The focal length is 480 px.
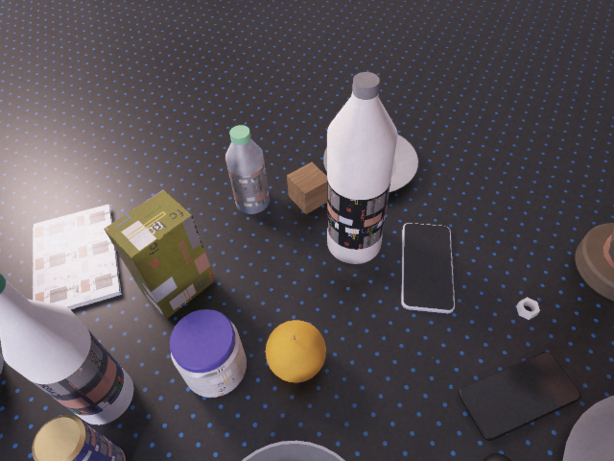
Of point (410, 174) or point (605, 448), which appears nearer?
point (605, 448)

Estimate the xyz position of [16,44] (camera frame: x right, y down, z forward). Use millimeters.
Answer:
(-710, -454, 1187)

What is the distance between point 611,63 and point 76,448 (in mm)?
1215

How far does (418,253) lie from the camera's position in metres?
0.767

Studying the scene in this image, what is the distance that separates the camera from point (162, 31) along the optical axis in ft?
3.943

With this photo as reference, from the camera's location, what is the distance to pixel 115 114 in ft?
3.321

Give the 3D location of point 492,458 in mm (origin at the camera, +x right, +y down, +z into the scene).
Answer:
(215, 263, 560)

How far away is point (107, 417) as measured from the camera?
0.621 metres

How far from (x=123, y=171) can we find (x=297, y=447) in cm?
61.5

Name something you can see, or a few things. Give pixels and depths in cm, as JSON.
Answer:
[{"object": "book", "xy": [75, 259], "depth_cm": 78.0}, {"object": "bottle", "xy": [359, 173], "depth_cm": 60.6}, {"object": "jar", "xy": [208, 352], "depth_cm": 58.4}, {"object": "box", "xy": [162, 252], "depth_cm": 62.7}]

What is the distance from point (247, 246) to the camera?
0.797m

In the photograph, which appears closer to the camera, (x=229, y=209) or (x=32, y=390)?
(x=32, y=390)

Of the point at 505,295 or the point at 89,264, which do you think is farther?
the point at 89,264

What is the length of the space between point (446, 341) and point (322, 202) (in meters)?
0.308

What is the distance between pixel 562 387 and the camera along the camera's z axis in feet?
2.076

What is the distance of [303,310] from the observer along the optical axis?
2.369 ft

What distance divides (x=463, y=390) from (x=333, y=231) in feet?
0.926

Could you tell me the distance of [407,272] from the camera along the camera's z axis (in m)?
0.747
